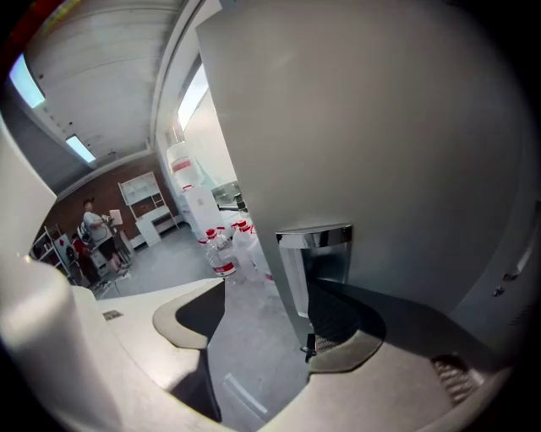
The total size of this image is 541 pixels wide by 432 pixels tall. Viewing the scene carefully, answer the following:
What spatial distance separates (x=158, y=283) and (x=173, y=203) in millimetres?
2590

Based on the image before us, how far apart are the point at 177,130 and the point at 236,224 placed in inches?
100.35

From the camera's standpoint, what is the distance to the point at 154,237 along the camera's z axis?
2738 millimetres

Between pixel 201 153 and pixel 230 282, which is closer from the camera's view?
pixel 230 282

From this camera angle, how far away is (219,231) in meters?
0.979

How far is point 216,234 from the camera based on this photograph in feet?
3.101

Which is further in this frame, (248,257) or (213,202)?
(213,202)

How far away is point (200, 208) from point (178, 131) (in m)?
2.129

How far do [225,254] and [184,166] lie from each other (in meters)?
0.891

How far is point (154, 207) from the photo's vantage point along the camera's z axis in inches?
109.16

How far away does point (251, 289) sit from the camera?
36.14 inches

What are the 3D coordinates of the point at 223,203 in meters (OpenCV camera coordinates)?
(-0.732, -0.212, 2.001)

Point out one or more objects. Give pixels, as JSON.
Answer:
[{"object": "recessed handle", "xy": [314, 240]}]

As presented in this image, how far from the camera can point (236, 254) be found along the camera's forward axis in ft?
3.064

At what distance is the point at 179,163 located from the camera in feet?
3.276

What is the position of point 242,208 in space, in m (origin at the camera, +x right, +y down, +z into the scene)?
(-0.306, -0.092, 1.447)

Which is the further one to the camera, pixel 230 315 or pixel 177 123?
pixel 177 123

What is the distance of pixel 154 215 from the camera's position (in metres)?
2.776
